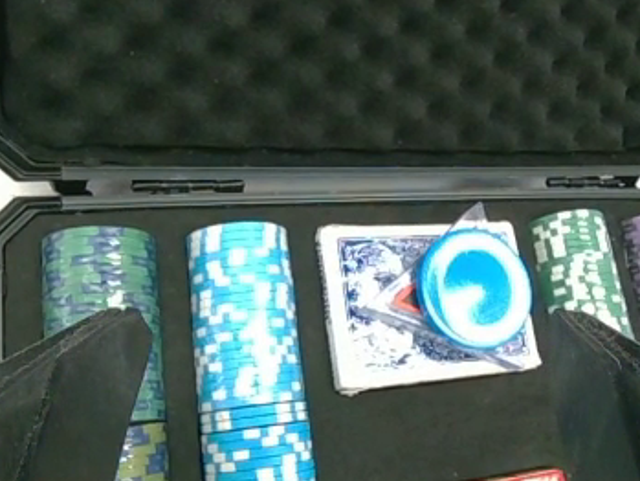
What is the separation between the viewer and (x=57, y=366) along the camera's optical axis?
0.111 m

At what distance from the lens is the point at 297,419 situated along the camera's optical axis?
0.260 metres

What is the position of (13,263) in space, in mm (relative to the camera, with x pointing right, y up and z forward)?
(-108, -8, 263)

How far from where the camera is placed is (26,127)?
0.905ft

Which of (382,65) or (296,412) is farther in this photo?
(382,65)

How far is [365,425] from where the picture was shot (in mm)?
279

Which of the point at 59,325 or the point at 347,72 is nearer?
the point at 59,325

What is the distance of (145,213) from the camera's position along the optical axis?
0.920ft

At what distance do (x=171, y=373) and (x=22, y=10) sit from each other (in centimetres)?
14.1

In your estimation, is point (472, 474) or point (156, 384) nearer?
point (156, 384)

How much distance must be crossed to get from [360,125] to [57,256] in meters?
0.136

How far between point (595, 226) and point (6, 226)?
0.795 ft

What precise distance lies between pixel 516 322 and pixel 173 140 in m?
0.156

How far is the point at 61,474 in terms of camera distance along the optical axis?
11.1cm

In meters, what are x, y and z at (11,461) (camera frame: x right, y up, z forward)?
(-0.040, -0.029, 0.097)

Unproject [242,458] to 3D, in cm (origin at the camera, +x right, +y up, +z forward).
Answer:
(-2.6, -7.4, 24.9)

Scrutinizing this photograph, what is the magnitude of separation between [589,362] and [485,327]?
0.550 feet

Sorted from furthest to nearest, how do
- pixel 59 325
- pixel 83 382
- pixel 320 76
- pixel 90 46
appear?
pixel 320 76 → pixel 90 46 → pixel 59 325 → pixel 83 382

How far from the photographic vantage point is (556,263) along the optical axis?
1.034 ft

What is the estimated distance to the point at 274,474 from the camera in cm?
24.8

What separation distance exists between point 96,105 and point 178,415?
12.2cm

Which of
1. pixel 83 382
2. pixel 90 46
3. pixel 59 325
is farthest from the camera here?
pixel 90 46

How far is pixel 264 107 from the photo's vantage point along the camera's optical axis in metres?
0.303
